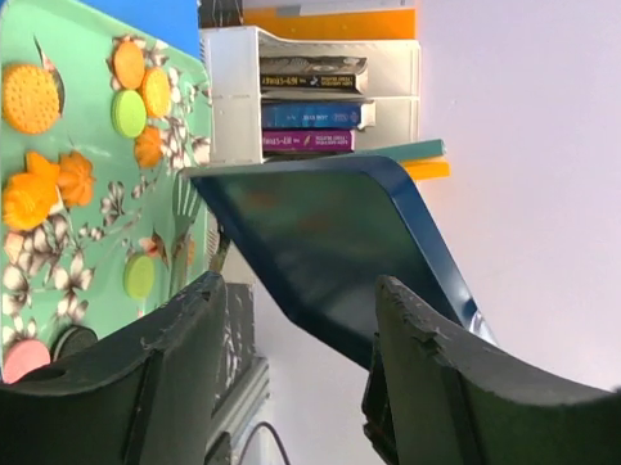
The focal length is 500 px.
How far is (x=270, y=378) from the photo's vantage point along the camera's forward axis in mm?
978

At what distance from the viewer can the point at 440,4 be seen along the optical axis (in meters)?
0.765

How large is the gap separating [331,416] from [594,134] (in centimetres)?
67.2

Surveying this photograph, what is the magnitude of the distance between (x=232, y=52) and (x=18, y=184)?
0.341 m

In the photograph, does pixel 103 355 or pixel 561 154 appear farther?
pixel 561 154

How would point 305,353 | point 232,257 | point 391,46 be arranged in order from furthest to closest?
point 305,353, point 391,46, point 232,257

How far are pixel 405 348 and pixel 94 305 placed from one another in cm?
40.0

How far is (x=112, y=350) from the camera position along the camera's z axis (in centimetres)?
8.5

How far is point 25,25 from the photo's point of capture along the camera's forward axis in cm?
33.9

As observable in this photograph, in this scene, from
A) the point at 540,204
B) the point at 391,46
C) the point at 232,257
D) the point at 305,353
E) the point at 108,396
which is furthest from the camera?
the point at 305,353

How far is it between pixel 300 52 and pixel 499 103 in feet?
1.055

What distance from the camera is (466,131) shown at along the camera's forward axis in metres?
0.797

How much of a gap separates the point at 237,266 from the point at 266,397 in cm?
41.0

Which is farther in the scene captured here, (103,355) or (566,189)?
(566,189)

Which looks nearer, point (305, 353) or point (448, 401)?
point (448, 401)

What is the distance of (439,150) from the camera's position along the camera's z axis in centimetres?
59.3

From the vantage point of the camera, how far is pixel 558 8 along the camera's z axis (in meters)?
0.729

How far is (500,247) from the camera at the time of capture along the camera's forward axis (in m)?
0.823

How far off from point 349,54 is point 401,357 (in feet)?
2.314

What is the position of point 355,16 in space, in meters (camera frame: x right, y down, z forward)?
(0.072, -0.348, 0.789)

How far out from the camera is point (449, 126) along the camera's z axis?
801 mm

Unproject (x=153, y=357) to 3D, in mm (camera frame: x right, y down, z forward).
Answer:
(-25, 20, 82)

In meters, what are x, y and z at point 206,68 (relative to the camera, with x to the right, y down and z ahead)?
(-0.129, -0.203, 0.612)
